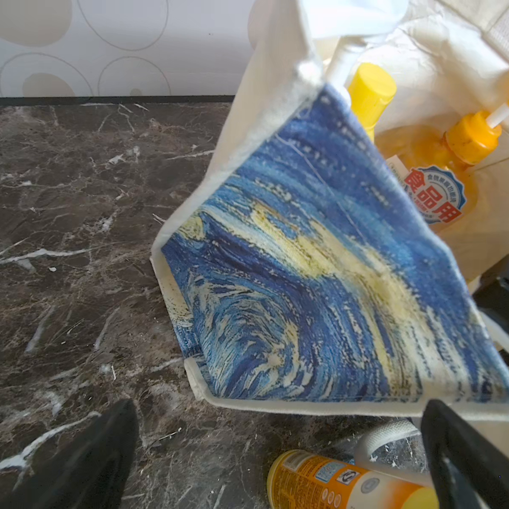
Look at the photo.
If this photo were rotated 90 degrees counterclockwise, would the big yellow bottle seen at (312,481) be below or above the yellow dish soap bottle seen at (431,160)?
below
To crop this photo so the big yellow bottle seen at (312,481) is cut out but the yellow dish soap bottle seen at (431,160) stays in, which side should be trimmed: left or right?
left
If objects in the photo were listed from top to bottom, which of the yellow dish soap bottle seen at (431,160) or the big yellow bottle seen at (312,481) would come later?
the big yellow bottle
